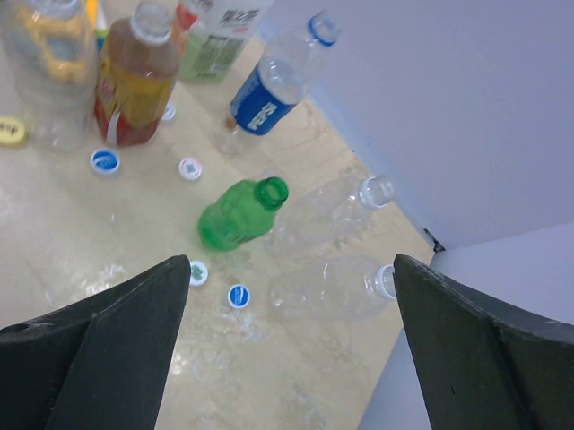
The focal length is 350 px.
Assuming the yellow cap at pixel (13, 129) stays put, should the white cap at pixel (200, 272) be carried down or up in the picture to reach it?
up
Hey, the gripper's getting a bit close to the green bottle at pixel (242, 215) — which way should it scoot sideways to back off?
right
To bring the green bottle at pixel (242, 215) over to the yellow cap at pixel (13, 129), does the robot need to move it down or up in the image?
up
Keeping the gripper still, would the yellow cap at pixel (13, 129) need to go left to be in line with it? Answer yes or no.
No.
